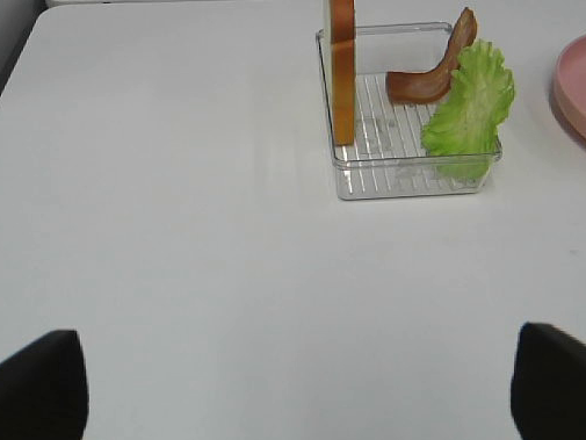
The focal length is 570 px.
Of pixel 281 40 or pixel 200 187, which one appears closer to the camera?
pixel 200 187

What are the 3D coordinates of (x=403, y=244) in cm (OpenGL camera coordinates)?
(8.7, -1.9, -45.3)

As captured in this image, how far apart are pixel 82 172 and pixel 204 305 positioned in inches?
7.26

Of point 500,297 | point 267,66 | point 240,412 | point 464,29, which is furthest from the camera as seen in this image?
point 267,66

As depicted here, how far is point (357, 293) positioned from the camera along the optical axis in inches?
16.69

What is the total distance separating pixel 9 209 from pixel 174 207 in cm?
13.7

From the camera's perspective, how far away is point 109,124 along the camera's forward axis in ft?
1.807

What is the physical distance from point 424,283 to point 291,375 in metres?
0.122

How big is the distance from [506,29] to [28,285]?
55.0 centimetres

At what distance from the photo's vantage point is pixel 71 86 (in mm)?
590

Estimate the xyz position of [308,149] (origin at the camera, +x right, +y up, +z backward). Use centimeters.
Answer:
(1.4, 6.5, -52.5)

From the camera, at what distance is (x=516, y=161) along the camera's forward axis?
20.06 inches

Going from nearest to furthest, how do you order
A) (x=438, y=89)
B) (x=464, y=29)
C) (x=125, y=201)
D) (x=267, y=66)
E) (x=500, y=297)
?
(x=500, y=297)
(x=125, y=201)
(x=464, y=29)
(x=438, y=89)
(x=267, y=66)

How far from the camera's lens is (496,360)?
38.8cm

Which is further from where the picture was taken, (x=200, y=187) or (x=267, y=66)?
(x=267, y=66)

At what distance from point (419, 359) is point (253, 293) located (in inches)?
5.01

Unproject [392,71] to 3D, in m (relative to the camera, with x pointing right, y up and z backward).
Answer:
(0.104, 0.155, -0.595)

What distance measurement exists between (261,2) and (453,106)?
0.950 feet

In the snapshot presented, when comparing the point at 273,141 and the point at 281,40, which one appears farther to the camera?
the point at 281,40

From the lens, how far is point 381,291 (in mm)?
424

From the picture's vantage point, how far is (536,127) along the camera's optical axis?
539mm

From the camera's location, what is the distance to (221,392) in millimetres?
377

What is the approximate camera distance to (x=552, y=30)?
0.639 meters
